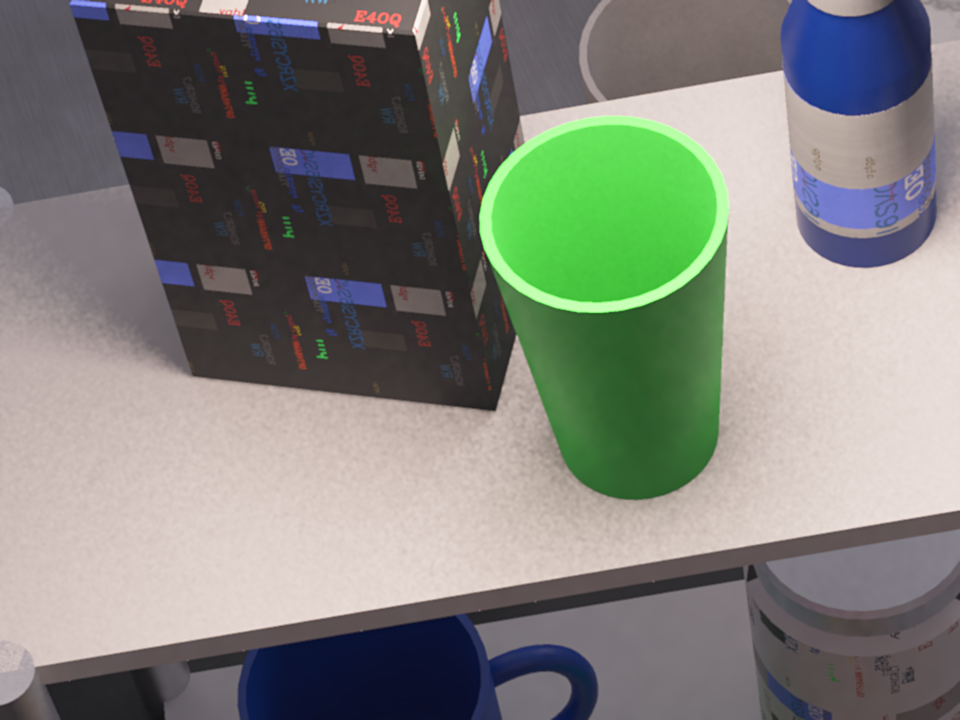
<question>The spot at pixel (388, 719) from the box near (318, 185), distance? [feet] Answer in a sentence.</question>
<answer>The distance from the spot at pixel (388, 719) to the box near (318, 185) is 1.3 ft.</answer>
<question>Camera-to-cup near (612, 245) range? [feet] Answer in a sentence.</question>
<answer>The distance from the camera to the cup near (612, 245) is 3.2 ft.</answer>
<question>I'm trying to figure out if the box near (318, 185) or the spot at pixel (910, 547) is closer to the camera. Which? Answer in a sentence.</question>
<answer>Measured from the camera, the closer of the box near (318, 185) and the spot at pixel (910, 547) is the box near (318, 185).</answer>
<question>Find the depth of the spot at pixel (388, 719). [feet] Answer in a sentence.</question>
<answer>Looking through the camera, the spot at pixel (388, 719) is about 4.3 ft away.</answer>
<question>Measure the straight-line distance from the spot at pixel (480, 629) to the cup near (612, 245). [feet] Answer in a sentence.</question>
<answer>The spot at pixel (480, 629) and the cup near (612, 245) are 1.2 ft apart.</answer>
